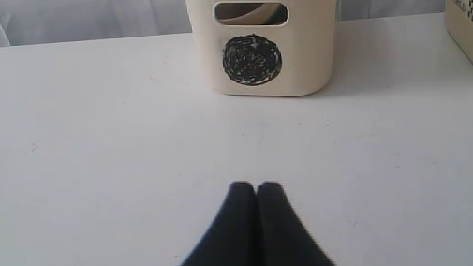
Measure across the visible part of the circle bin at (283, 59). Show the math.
Physical size: about 15.7 cm
Edge pixels: (187, 11), (335, 11)
Size in the image = 335 - 187 = 148 px
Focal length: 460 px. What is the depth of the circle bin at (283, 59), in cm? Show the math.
Depth = focal length * physical size / size in the image = 460 * 15.7 / 148 = 48.8 cm
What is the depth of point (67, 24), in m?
0.80
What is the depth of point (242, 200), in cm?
10.4
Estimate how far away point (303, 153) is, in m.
0.44
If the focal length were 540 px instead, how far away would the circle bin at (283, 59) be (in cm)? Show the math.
Depth = focal length * physical size / size in the image = 540 * 15.7 / 148 = 57.3 cm
